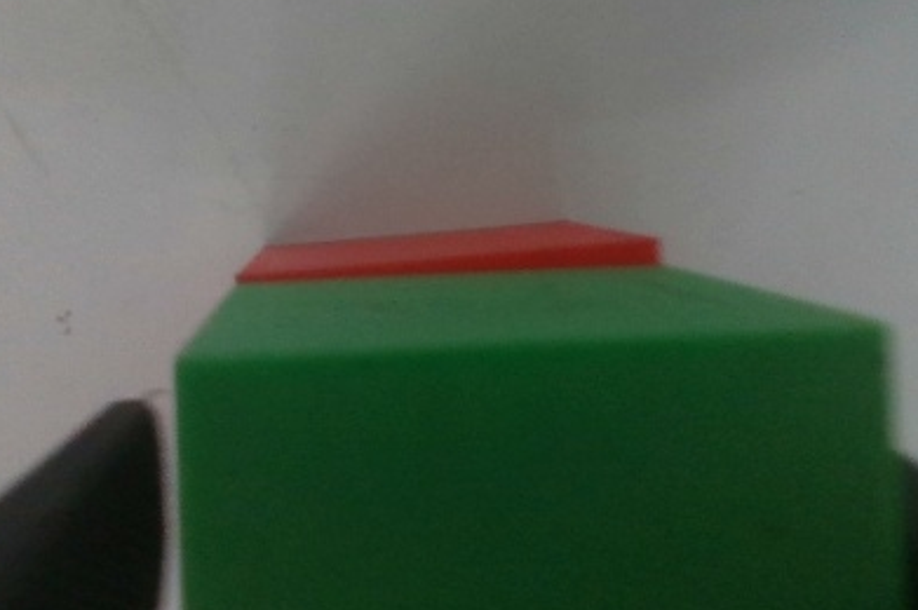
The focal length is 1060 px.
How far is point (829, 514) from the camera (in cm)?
8.0
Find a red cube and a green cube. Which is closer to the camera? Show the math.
Red cube: at (456, 254), depth: about 15.3 cm
Green cube: at (538, 456), depth: about 7.2 cm
Depths: 7.2 < 15.3
Answer: green cube
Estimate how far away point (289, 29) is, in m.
0.17
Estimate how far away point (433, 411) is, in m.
0.07
